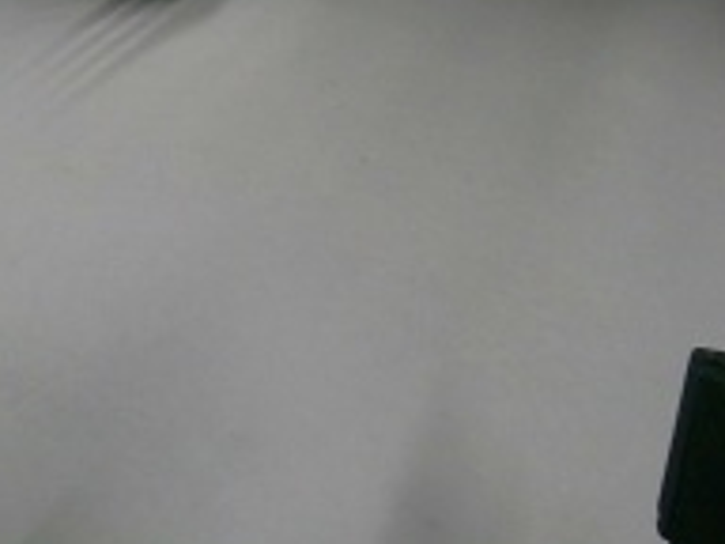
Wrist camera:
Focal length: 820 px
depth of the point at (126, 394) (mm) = 139
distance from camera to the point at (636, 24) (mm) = 284
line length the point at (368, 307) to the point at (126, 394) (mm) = 54
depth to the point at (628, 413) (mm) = 170
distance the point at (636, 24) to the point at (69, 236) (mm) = 201
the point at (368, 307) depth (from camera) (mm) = 170
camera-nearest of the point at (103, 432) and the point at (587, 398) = point at (103, 432)
